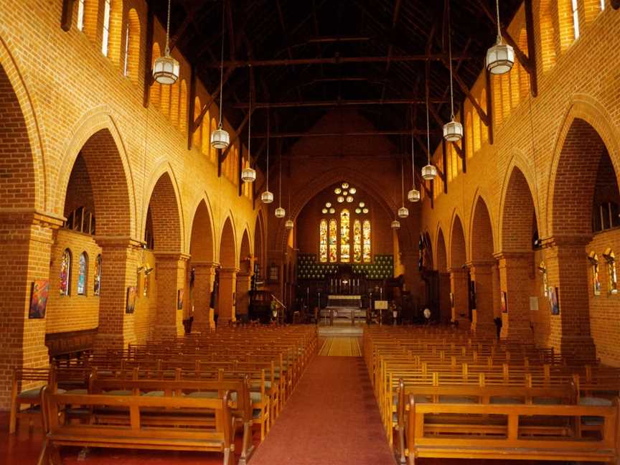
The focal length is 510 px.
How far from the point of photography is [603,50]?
8555 millimetres

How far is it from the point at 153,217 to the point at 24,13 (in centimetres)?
808

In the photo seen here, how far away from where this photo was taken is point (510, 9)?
43.2 feet

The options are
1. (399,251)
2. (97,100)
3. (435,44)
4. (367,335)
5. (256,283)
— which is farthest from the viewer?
(399,251)

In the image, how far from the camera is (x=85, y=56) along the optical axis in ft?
31.7

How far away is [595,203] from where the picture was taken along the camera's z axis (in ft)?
45.4

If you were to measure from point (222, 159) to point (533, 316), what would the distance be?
40.9 ft

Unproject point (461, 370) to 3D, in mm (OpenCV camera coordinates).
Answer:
(2208, 2020, 7527)

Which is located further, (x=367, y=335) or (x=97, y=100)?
(x=367, y=335)

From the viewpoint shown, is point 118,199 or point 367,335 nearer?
point 118,199

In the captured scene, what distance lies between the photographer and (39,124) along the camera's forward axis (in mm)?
8039

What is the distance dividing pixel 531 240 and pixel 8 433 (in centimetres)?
1285

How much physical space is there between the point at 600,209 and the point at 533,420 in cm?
1029

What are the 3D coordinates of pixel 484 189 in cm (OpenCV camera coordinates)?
(545, -133, 1605)

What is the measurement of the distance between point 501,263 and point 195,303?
33.8 feet

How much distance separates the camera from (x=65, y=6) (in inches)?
347

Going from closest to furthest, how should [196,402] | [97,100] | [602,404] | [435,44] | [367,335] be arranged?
[196,402] < [602,404] < [97,100] < [367,335] < [435,44]

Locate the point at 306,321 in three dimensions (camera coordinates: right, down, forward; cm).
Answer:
(-18, 492, 2838)

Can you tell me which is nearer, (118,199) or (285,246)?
(118,199)

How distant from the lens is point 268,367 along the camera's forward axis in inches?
306

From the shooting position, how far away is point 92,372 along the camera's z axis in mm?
5812

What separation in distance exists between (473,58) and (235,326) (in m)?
11.6

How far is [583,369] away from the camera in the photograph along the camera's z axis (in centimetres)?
758
